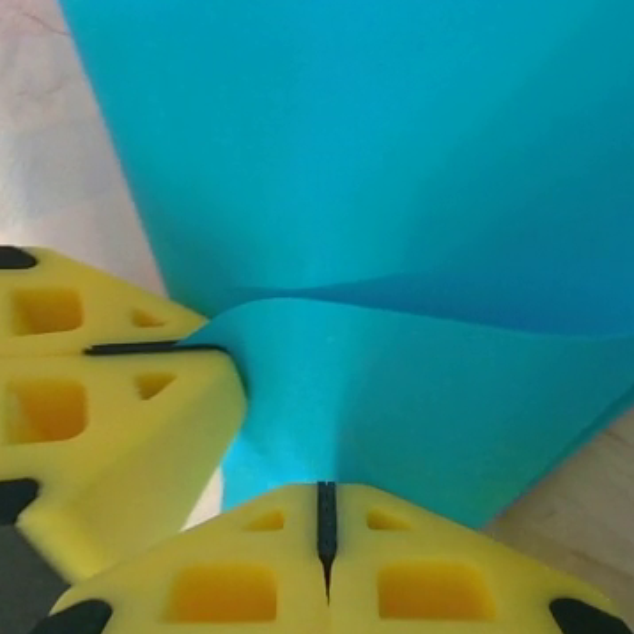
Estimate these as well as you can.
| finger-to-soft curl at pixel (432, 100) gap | 5.7 centimetres |
